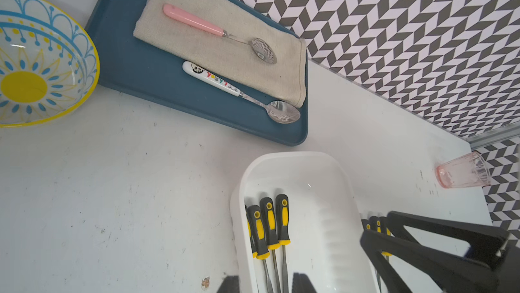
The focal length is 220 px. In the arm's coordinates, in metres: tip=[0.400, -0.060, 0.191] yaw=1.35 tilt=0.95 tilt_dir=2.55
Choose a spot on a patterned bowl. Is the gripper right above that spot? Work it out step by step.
Patterned bowl: at (14, 60)
Where the gripper would land: (176, 260)
Error right in the image ~ -0.190 m
Error up in the image ~ 0.183 m
Image right, in the arm's axes = (cos(yaw), sin(yaw)) = (cos(1.35), sin(1.35)) = (0.219, 0.976)
Image up, in the arm's axes = (-sin(yaw), cos(yaw)) = (-0.976, 0.219)
Move = error right * image right + error up * image up = -0.190 * (0.219, 0.976) + 0.183 * (-0.976, 0.219) = (-0.220, -0.145) m
Target = tip + move = (0.400, -0.060) + (-0.220, -0.145) = (0.180, -0.205) m
Length of the move = sqrt((-0.220)**2 + (-0.145)**2) = 0.263 m
Lined up (within 0.02 m)? 0.263 >= 0.02, so no
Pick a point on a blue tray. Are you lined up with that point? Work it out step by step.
Blue tray: at (141, 71)
Where the gripper would land: (176, 260)
Error right in the image ~ -0.075 m
Error up in the image ~ 0.218 m
Image right, in the arm's axes = (cos(yaw), sin(yaw)) = (cos(1.35), sin(1.35)) = (0.219, 0.976)
Image up, in the arm's axes = (-sin(yaw), cos(yaw)) = (-0.976, 0.219)
Move = error right * image right + error up * image up = -0.075 * (0.219, 0.976) + 0.218 * (-0.976, 0.219) = (-0.229, -0.025) m
Target = tip + move = (0.400, -0.060) + (-0.229, -0.025) = (0.171, -0.085) m
Length of the move = sqrt((-0.229)**2 + (-0.025)**2) = 0.230 m
Lined up (within 0.02 m)? 0.230 >= 0.02, so no
